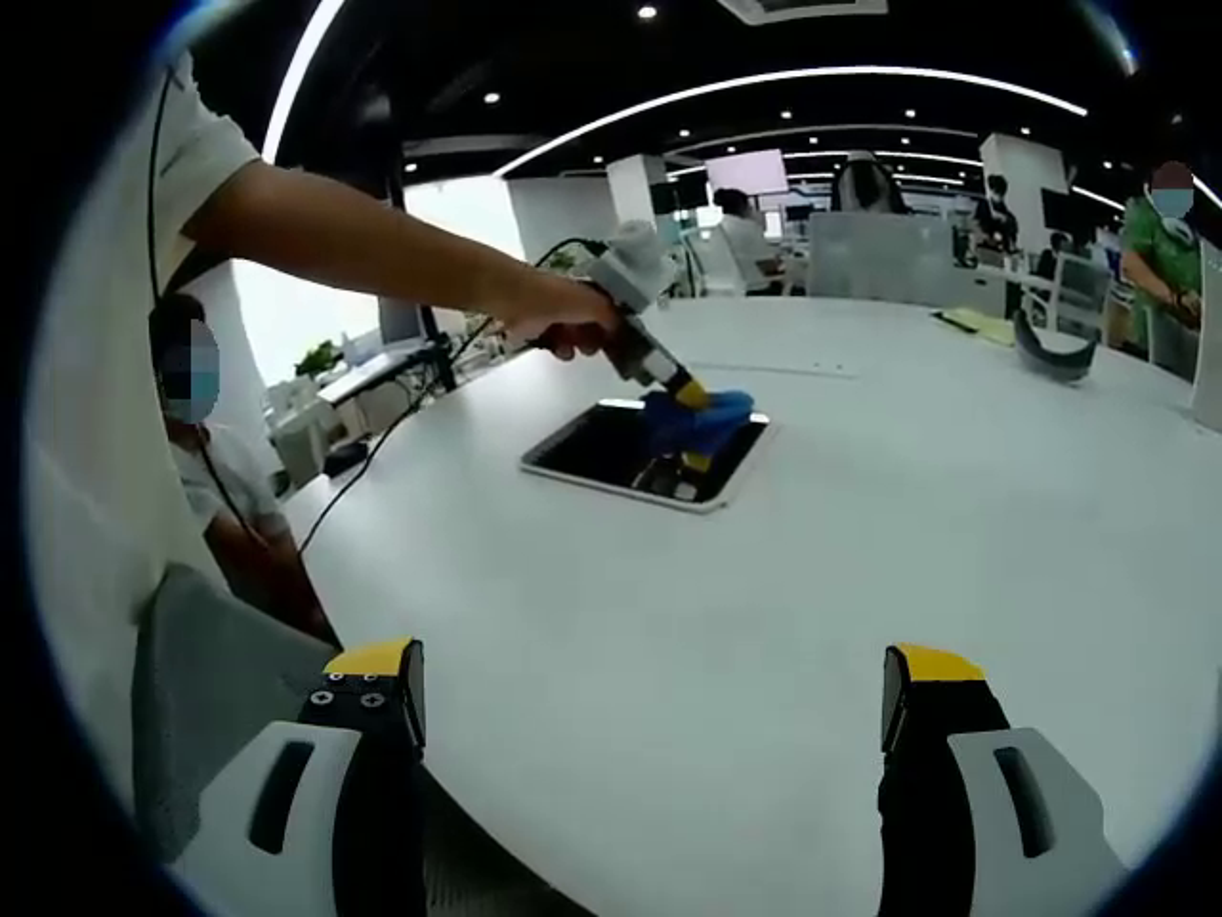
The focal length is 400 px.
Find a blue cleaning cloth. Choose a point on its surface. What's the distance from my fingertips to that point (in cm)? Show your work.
Where the fingertips would meet: at (667, 630), depth: about 12.8 cm
Blue cleaning cloth: at (680, 428), depth: about 37.9 cm
Ahead = object depth - fingertip depth = 37.9 - 12.8 = 25.1 cm
Right of the fingertips: about 3.3 cm
Down from the fingertips: about -9.1 cm
Total distance = sqrt(ahead^2 + right^2 + down^2) = sqrt(25.1^2 + 3.3^2 + (-9.1)^2) = 26.9 cm
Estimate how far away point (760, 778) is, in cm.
12.9
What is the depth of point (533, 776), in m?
0.15
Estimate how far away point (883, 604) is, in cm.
18.9
